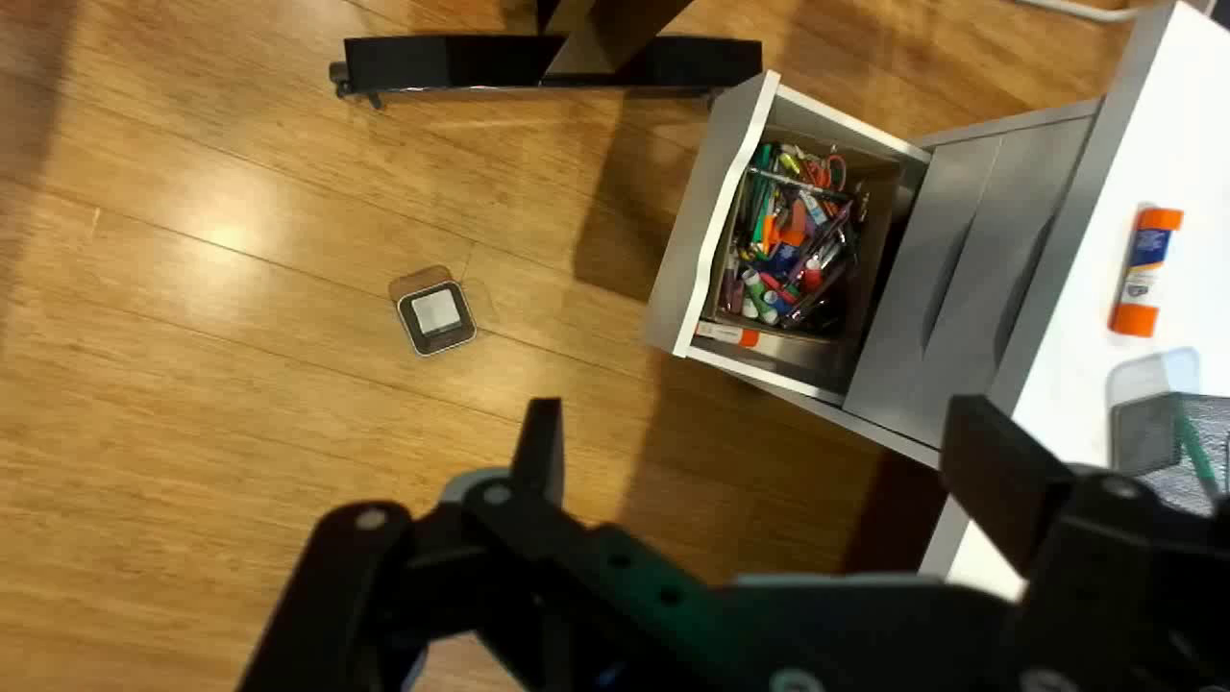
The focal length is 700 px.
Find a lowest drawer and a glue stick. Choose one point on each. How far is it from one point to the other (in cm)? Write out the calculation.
Lowest drawer: at (697, 231), depth ≈ 84.9 cm
Glue stick: at (1146, 272), depth ≈ 58.6 cm
Offset in the image plane ≈ 35.4 cm
Depth offset = 84.9 - 58.6 = 26.3 cm
Straight-line distance = √(offset in the image plane² + depth offset²) = √(35.4² + 26.3²) = 44.1 cm
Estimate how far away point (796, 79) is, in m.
1.29
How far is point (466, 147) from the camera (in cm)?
117.9
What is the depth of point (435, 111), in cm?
116.0
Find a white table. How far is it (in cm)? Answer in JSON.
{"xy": [1192, 126], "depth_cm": 59.5}
